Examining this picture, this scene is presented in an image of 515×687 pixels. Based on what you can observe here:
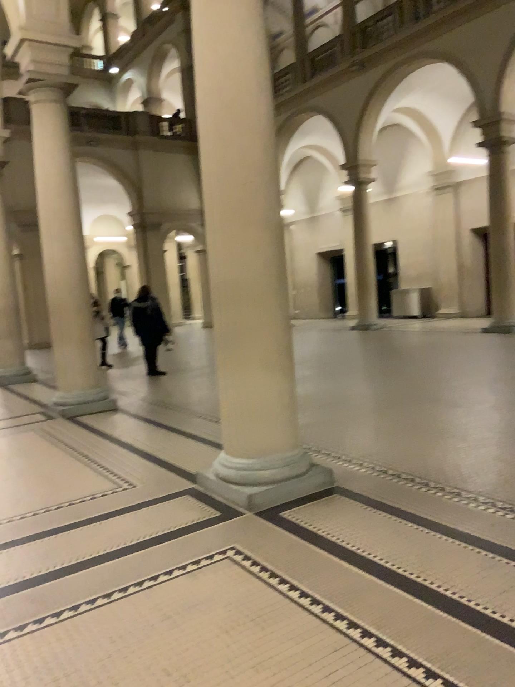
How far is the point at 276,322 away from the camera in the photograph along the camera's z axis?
12.6ft

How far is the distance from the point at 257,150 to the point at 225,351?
53.0 inches

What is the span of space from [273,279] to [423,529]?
5.84 ft

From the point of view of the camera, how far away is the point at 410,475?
411 cm

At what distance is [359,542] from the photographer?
3.11 metres

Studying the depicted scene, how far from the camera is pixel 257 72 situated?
3.81 m

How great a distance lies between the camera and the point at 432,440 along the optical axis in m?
4.73

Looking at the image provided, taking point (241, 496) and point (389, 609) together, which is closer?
point (389, 609)

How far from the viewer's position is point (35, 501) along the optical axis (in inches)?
161

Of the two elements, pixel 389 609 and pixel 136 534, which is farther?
pixel 136 534

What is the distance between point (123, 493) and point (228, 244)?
196 cm

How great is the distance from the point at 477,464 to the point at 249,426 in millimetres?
1708

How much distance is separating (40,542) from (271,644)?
5.68 feet

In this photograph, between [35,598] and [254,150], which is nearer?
[35,598]

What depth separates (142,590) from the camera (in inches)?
109

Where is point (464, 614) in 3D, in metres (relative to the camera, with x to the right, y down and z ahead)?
(0.86, 1.16, 2.37)

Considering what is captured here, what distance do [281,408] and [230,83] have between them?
7.09ft

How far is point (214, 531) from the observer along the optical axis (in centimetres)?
340

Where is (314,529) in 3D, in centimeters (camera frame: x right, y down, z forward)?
(34, 113, 334)

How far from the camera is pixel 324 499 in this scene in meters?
3.81

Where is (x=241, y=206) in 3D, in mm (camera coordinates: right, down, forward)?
(-98, -843, 3729)

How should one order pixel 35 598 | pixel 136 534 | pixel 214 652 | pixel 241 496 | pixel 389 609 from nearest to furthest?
pixel 214 652
pixel 389 609
pixel 35 598
pixel 136 534
pixel 241 496

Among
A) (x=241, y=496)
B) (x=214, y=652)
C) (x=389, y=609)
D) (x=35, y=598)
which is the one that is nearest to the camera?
(x=214, y=652)
